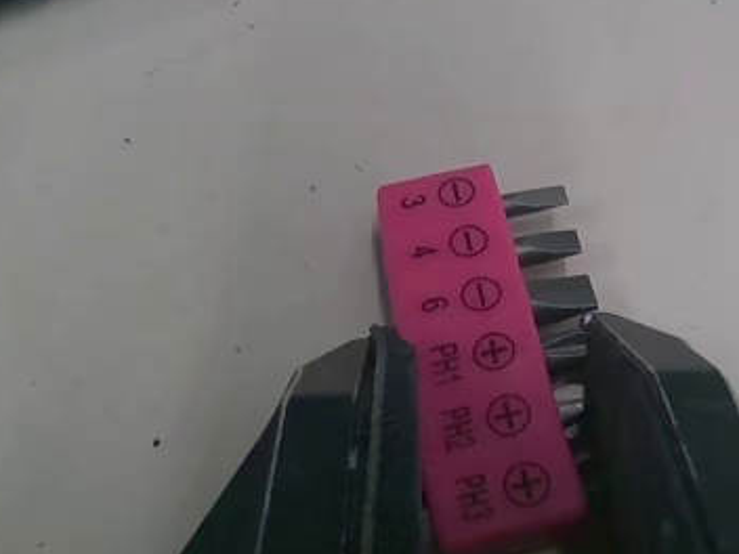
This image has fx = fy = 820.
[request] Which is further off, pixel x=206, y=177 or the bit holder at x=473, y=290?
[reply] pixel x=206, y=177
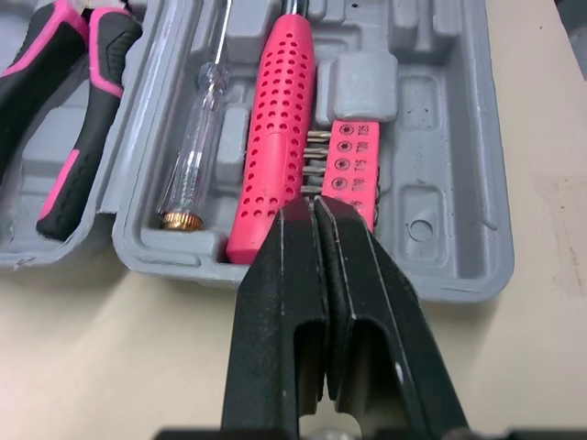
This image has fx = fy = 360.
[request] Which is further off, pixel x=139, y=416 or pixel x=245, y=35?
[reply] pixel x=245, y=35
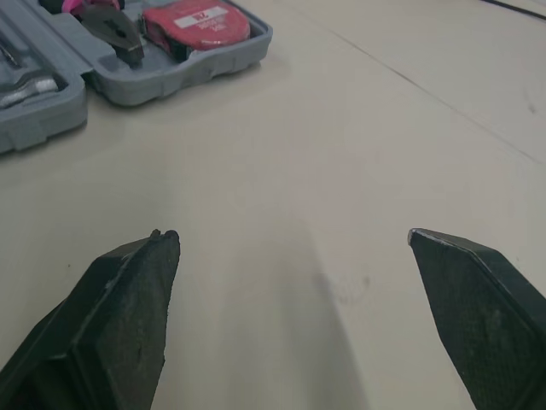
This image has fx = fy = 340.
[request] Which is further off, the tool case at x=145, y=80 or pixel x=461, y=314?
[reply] the tool case at x=145, y=80
